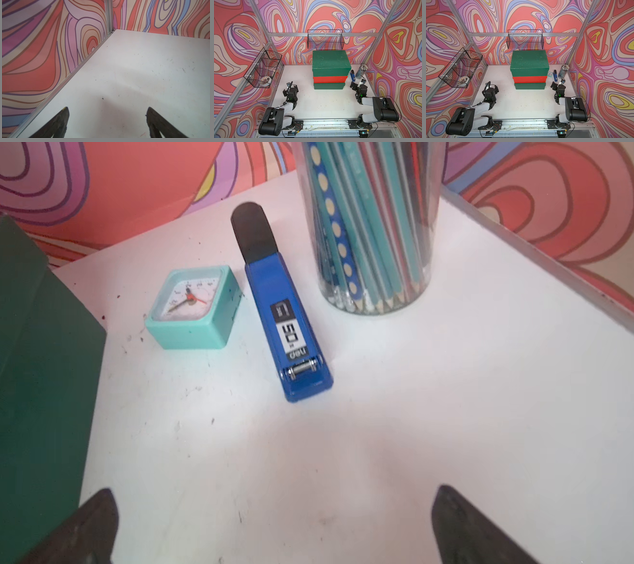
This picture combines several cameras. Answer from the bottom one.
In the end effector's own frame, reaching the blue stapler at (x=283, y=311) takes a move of 0 centimetres right, 0 centimetres up and 12 centimetres forward.
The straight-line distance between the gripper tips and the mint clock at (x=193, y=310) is 18 centimetres.
